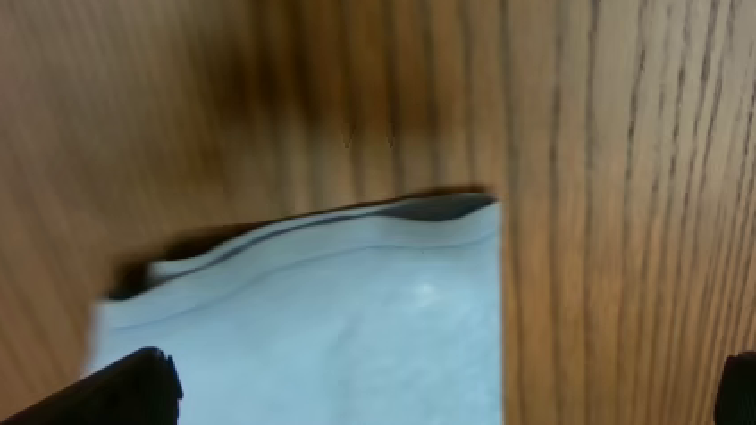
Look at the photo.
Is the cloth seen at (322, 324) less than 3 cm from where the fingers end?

No.

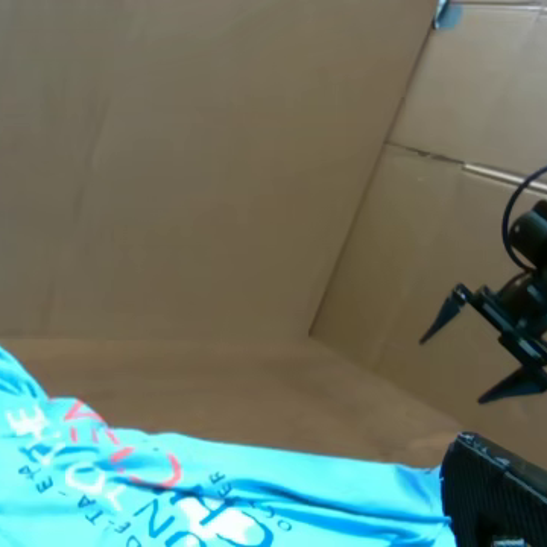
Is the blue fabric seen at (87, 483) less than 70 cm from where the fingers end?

Yes.

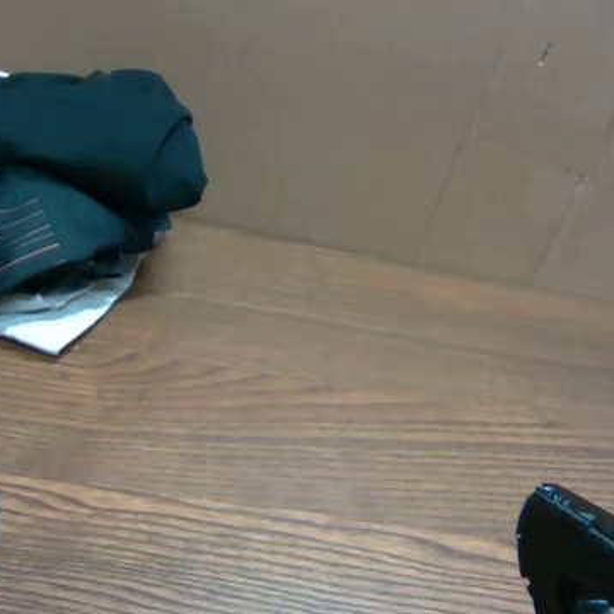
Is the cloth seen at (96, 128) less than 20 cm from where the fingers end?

No.

